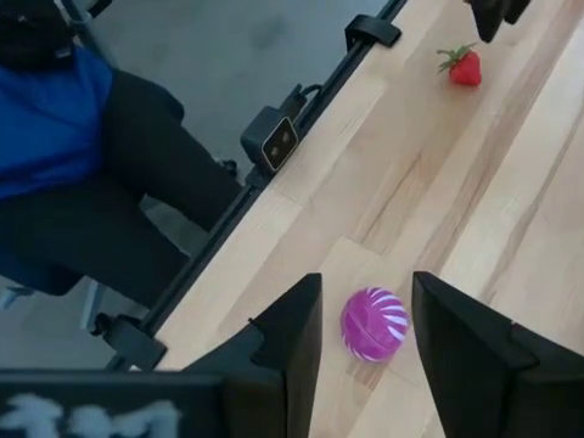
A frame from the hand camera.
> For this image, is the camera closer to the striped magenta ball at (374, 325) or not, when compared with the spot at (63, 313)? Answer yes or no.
yes
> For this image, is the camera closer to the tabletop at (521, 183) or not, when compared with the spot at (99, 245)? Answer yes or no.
yes
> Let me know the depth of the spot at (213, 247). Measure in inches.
about 15.1 in
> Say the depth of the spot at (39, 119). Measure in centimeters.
about 68.2 cm
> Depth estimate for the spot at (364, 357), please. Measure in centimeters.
about 29.0 cm
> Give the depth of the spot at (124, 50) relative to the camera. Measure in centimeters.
about 174.4 cm
